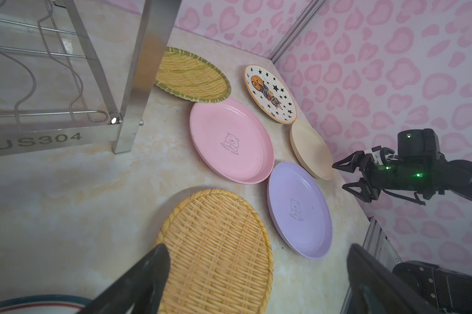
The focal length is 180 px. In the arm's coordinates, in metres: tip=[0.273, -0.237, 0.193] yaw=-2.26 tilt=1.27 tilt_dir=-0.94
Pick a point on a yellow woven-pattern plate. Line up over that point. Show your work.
Yellow woven-pattern plate: at (214, 236)
Where the gripper would land: (154, 289)
Error right in the image ≈ 0.058 m
Error up in the image ≈ 0.061 m
Image right, in the arm's axes = (cos(yaw), sin(yaw)) = (cos(-2.26), sin(-2.26)) = (-0.636, -0.772)
Image up, in the arm's axes = (-sin(yaw), cos(yaw)) = (0.772, -0.636)
Move = error right · image right + error up · image up = 0.058 · (-0.636, -0.772) + 0.061 · (0.772, -0.636) = (0.010, -0.084) m
Target = tip + move = (0.273, -0.237) + (0.010, -0.084) = (0.283, -0.321) m
Length of the move = √(0.010² + (-0.084)²) = 0.085 m
Already lined up (within 0.02 m)? 0.085 ≥ 0.02, so no
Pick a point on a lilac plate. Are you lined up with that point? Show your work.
Lilac plate: at (299, 209)
Where the gripper would land: (154, 289)
Error right in the image ≈ 0.267 m
Error up in the image ≈ 0.158 m
Image right, in the arm's axes = (cos(yaw), sin(yaw)) = (cos(-2.26), sin(-2.26)) = (-0.636, -0.772)
Image up, in the arm's axes = (-sin(yaw), cos(yaw)) = (0.772, -0.636)
Move = error right · image right + error up · image up = 0.267 · (-0.636, -0.772) + 0.158 · (0.772, -0.636) = (-0.048, -0.307) m
Target = tip + move = (0.273, -0.237) + (-0.048, -0.307) = (0.225, -0.544) m
Length of the move = √((-0.048)² + (-0.307)²) = 0.311 m
Lined up (within 0.02 m)? 0.311 ≥ 0.02, so no
